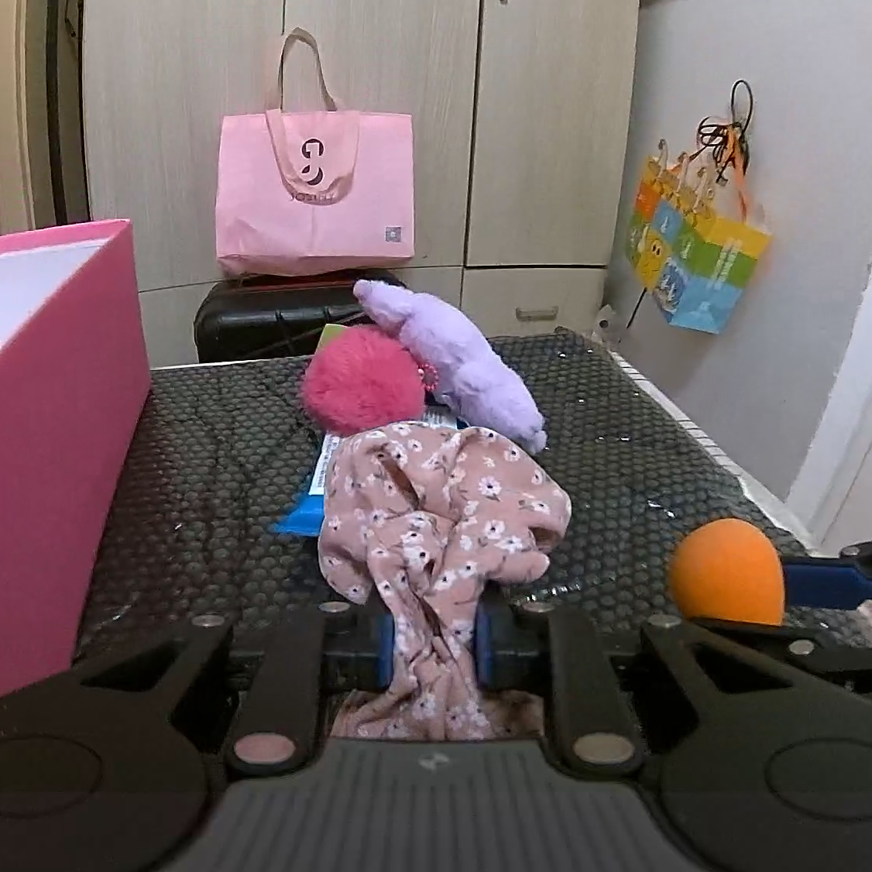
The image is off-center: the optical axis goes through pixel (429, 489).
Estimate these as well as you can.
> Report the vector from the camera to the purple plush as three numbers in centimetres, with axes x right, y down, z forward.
(1.6, -4.7, 27.8)
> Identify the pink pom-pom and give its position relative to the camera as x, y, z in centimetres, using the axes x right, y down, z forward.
(-3.1, -2.9, 26.2)
